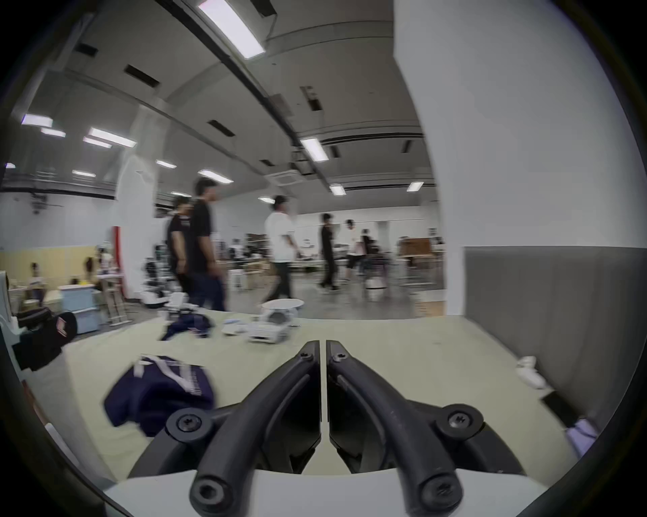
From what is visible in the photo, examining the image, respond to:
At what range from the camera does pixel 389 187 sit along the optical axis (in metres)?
7.071

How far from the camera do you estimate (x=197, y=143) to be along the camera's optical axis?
4222 mm

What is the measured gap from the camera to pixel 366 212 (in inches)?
281.86

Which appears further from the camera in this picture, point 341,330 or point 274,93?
point 274,93

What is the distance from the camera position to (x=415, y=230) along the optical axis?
649.3 centimetres

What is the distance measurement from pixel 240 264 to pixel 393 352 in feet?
18.320

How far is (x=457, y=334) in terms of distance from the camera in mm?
673

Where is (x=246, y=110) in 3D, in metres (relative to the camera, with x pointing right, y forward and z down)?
(-2.222, 4.154, -4.308)

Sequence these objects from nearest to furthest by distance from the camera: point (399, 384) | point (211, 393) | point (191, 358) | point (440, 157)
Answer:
point (211, 393) < point (399, 384) < point (191, 358) < point (440, 157)

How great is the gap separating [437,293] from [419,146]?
6138mm

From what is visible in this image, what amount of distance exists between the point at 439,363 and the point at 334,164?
8.289 metres

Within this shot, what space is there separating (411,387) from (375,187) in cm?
777.2

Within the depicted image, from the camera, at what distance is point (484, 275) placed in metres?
0.647

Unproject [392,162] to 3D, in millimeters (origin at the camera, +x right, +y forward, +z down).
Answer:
(2956, 7175, -4144)

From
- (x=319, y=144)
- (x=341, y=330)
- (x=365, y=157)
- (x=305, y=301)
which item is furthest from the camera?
(x=365, y=157)

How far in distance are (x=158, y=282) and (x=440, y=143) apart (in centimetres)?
456.0

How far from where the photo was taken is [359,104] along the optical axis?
4.317 m

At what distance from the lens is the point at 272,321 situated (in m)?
0.828

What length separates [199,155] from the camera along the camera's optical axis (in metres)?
4.774

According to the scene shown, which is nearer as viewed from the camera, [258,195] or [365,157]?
[365,157]

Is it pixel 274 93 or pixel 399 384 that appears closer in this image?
pixel 399 384

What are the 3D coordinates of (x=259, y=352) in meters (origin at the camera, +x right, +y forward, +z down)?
(-0.251, 0.675, 0.371)

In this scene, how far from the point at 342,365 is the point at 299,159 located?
630.6 cm
